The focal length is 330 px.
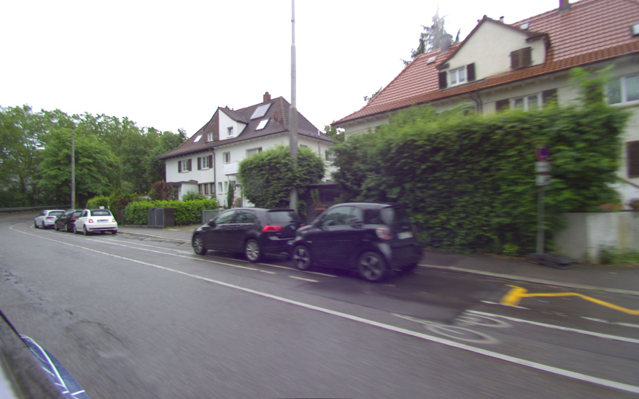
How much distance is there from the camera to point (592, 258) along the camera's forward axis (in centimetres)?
719

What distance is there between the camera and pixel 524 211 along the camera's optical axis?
25.3 ft

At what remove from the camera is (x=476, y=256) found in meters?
8.47

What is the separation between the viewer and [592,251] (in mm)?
7219

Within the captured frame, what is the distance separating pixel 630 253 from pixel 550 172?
2487 millimetres

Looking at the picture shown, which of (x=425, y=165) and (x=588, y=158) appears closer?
(x=588, y=158)

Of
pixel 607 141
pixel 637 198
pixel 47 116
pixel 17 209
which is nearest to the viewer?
pixel 607 141

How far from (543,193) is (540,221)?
0.67 metres

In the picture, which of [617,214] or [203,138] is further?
[203,138]

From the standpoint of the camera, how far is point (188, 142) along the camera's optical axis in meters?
38.8

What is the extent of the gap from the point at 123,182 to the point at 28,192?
55.2 feet

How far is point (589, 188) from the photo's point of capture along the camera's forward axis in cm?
707

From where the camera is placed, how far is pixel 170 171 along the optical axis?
125 ft

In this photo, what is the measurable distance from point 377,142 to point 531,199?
463cm

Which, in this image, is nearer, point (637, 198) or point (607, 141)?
point (607, 141)

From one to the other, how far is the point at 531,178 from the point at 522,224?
3.61 feet

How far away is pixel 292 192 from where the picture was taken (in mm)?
12698

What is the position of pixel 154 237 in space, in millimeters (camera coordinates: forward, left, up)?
(17061, 8217, -1976)

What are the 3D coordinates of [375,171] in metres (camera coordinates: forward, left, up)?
(10.74, -1.97, 0.84)

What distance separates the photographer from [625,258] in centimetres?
736

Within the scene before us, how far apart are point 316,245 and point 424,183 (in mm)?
4097

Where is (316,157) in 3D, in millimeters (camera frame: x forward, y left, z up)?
(13732, -57, 1638)

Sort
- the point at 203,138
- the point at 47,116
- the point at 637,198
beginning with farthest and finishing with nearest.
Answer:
the point at 47,116 → the point at 203,138 → the point at 637,198
